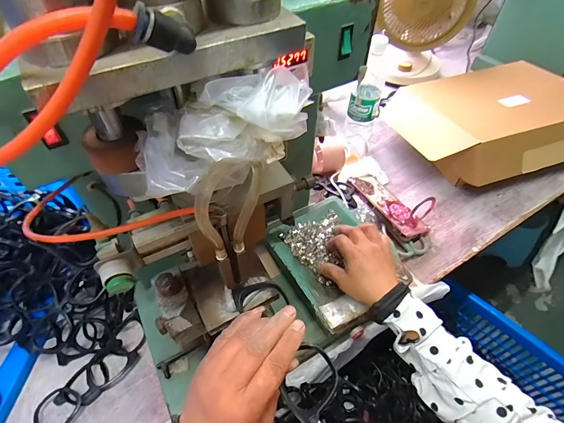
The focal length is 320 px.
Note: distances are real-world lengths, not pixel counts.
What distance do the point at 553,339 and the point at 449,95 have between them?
3.284 ft

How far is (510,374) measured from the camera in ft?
2.97

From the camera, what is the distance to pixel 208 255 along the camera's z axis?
270 mm

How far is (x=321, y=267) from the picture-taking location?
0.48m

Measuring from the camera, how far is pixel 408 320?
0.38 metres

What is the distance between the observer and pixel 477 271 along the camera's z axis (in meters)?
1.39

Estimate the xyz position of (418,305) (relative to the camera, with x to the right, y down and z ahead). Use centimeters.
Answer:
(16.8, 11.6, 39.9)

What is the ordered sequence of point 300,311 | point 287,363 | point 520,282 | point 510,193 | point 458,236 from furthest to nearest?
point 520,282, point 510,193, point 458,236, point 300,311, point 287,363

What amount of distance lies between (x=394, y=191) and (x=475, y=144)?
0.552 ft

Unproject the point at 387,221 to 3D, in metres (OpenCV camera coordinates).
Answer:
(0.191, 0.018, 0.585)

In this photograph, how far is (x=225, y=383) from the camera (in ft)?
0.82

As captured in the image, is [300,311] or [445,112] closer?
[300,311]

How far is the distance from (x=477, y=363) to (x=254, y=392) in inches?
10.42

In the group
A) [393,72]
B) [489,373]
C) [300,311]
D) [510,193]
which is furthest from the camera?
[393,72]

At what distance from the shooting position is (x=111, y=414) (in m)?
0.42

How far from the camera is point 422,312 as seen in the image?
393 millimetres

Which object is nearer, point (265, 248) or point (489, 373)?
point (489, 373)

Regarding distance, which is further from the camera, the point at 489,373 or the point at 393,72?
the point at 393,72

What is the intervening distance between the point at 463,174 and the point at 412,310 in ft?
1.24

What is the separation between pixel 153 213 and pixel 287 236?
11.05 inches

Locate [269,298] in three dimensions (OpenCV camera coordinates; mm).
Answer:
(-12, 87, 324)

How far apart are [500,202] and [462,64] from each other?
58.7 centimetres

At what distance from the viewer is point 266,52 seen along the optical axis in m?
0.17
